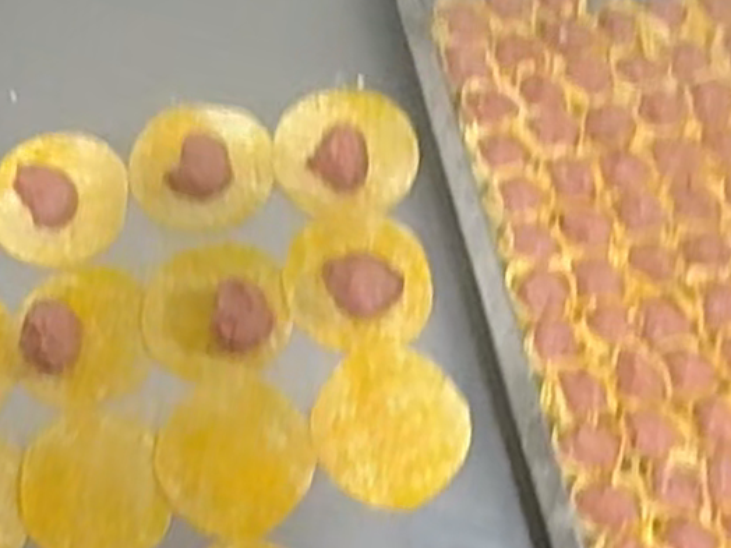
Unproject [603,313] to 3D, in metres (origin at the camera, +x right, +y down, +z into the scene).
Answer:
(0.119, 0.021, 0.545)

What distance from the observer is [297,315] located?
56.0 centimetres

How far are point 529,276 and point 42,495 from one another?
281mm

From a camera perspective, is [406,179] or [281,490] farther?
[406,179]

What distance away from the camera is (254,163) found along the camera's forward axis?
59.0cm

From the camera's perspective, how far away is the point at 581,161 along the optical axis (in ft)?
1.893

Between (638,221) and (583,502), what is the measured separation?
0.508 ft

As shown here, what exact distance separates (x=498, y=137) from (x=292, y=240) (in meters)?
0.127

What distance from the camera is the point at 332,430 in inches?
21.23

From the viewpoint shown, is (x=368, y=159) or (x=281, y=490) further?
(x=368, y=159)

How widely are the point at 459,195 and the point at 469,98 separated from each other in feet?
0.241

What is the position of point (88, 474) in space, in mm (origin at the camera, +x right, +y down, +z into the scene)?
(-148, 107, 519)

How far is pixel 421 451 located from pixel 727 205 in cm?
20.8

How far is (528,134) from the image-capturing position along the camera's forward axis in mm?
580

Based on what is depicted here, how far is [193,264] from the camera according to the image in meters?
0.567

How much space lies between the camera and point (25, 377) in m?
0.531

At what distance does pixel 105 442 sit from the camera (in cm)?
52.5

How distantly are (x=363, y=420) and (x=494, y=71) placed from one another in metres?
0.211

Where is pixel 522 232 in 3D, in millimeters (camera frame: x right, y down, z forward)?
(80, -22, 557)

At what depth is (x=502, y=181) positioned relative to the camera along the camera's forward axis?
0.567 m

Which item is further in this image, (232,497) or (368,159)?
(368,159)
